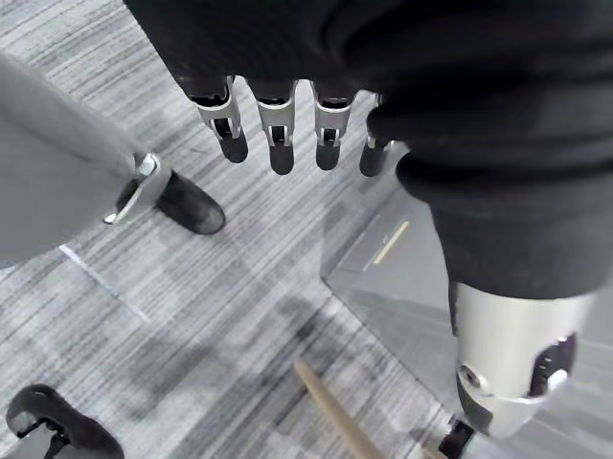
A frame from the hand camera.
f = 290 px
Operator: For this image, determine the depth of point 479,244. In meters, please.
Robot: 0.055
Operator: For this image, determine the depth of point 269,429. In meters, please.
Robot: 0.513
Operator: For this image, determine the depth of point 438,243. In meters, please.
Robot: 0.356
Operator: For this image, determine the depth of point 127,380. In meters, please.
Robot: 0.458
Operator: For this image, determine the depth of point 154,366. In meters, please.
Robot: 0.470
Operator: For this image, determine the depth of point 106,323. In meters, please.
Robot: 0.456
